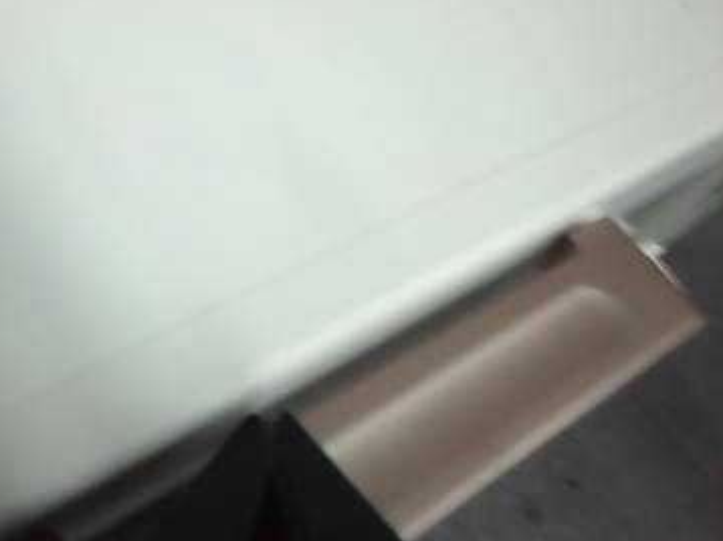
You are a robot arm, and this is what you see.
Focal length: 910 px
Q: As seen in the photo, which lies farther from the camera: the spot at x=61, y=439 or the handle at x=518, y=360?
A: the handle at x=518, y=360
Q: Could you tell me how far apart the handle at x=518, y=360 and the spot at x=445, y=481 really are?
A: about 1.1 in
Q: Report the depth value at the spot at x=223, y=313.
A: about 5.0 in
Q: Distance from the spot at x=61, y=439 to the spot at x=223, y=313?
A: about 1.1 in
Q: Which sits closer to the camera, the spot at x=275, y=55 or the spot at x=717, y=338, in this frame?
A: the spot at x=275, y=55
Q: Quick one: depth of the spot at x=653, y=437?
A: about 16.3 in
